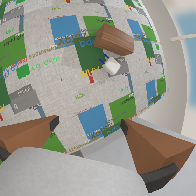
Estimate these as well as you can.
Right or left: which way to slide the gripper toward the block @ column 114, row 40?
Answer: right
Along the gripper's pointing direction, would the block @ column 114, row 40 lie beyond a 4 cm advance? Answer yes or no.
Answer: yes
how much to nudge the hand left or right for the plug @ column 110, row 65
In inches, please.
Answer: 1.6 in right
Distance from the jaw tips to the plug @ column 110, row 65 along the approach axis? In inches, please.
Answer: 3.9 in
